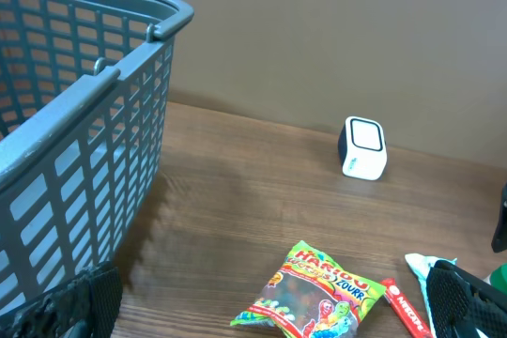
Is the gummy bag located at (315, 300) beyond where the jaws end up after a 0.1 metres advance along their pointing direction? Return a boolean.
True
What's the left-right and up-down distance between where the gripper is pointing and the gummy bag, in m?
right: 0.046 and down: 0.230
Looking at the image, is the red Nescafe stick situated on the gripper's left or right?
right
